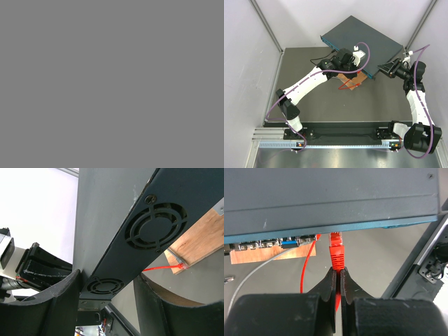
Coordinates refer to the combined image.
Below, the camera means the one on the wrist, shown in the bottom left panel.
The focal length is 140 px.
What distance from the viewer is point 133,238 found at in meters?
0.083

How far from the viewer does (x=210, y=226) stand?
0.325 meters

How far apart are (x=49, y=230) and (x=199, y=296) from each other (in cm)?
84.4

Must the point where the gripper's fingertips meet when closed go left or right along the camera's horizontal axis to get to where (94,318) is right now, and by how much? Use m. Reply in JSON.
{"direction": "left", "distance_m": 0.020}

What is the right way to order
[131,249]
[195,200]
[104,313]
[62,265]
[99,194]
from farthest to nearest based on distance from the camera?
[104,313], [62,265], [99,194], [131,249], [195,200]

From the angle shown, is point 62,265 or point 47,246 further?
point 47,246

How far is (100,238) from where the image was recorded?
10.5 cm

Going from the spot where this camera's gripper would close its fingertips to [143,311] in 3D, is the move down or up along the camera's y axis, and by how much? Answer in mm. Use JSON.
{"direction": "down", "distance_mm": 24}

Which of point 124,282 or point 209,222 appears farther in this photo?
point 209,222

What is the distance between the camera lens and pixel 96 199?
14.1 centimetres

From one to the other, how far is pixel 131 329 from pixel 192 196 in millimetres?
564

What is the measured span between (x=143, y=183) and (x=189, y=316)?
5.6 cm

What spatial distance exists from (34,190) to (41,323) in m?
0.948

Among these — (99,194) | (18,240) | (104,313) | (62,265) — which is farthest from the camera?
(18,240)

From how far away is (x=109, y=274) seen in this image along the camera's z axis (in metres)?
0.116

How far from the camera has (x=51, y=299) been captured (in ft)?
0.233

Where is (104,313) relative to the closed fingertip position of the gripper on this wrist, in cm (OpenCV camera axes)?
(-3.6, 29.8, 57.1)

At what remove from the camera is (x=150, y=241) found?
8.8 centimetres

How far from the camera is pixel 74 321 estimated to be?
10.9 centimetres

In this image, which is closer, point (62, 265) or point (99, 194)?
point (99, 194)

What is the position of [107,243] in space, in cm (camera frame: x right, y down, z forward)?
(-0.3, -0.6, 8.9)

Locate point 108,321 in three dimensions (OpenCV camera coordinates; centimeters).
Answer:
(-1.8, 33.5, 67.2)

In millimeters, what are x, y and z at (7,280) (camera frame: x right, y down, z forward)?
(-211, 56, 273)

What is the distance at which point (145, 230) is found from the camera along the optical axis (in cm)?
7.9

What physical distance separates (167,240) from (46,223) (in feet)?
2.946

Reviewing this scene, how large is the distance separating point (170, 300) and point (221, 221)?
335 millimetres

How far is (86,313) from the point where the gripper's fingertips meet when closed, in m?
0.075
